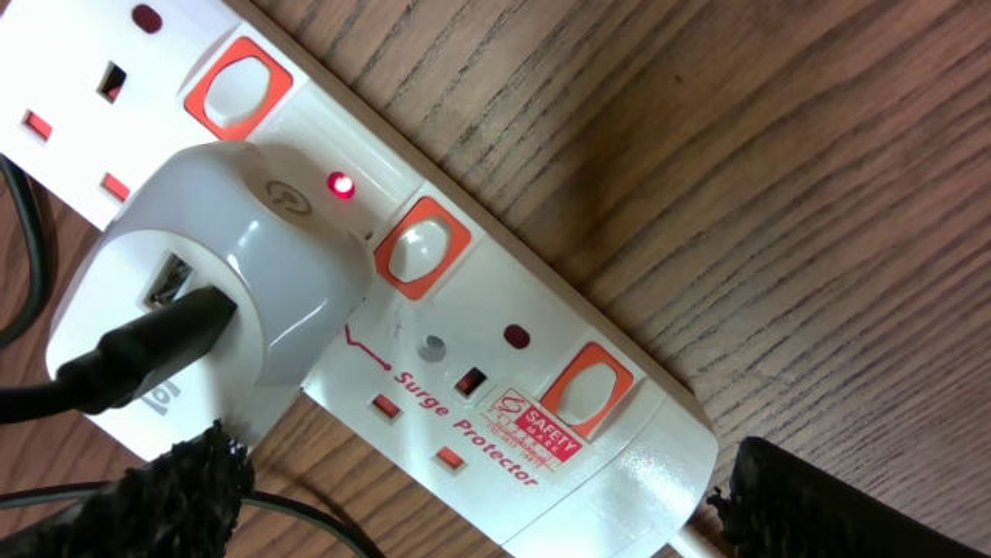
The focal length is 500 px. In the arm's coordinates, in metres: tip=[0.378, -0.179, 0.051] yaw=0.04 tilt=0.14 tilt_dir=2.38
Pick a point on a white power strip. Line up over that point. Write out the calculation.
White power strip: at (480, 372)
Spot straight below the gripper: (503, 378)
Error right in the image ≈ -0.005 m
Error up in the image ≈ 0.001 m
Image right, in the arm's axes = (cos(yaw), sin(yaw)) = (cos(0.04), sin(0.04)) = (0.999, 0.040)
Image up, in the arm's axes = (-sin(yaw), cos(yaw)) = (-0.040, 0.999)
Move = error right × image right + error up × image up = -0.005 × (0.999, 0.040) + 0.001 × (-0.040, 0.999) = (-0.005, 0.001) m
Target = tip + move = (0.378, -0.179) + (-0.005, 0.001) = (0.373, -0.178) m
Length of the move = √((-0.005)² + 0.001²) = 0.005 m
Lined up before moving (within 0.02 m)? 0.005 < 0.02, so yes
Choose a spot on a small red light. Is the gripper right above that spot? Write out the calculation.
Small red light: at (338, 183)
Spot straight below the gripper: (503, 378)
Error right in the image ≈ -0.038 m
Error up in the image ≈ 0.047 m
Image right, in the arm's axes = (cos(yaw), sin(yaw)) = (cos(0.04), sin(0.04)) = (0.999, 0.040)
Image up, in the arm's axes = (-sin(yaw), cos(yaw)) = (-0.040, 0.999)
Move = error right × image right + error up × image up = -0.038 × (0.999, 0.040) + 0.047 × (-0.040, 0.999) = (-0.040, 0.045) m
Target = tip + move = (0.378, -0.179) + (-0.040, 0.045) = (0.338, -0.134) m
Length of the move = √((-0.040)² + 0.045²) = 0.060 m
Lined up (within 0.02 m)? 0.060 ≥ 0.02, so no
